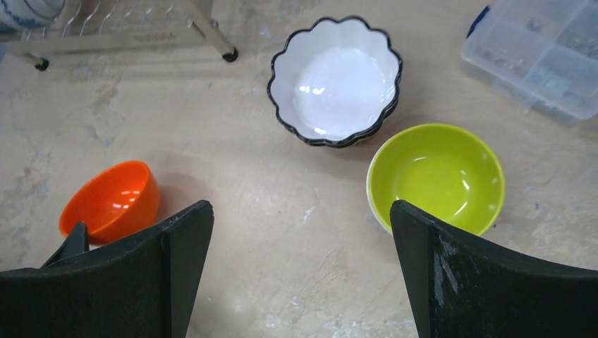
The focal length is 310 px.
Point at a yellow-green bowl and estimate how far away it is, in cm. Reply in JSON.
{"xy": [436, 176], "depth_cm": 31.5}
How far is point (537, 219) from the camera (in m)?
0.302
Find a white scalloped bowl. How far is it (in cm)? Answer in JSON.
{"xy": [335, 77], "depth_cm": 35.7}
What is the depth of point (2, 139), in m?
0.538
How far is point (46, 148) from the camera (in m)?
0.504
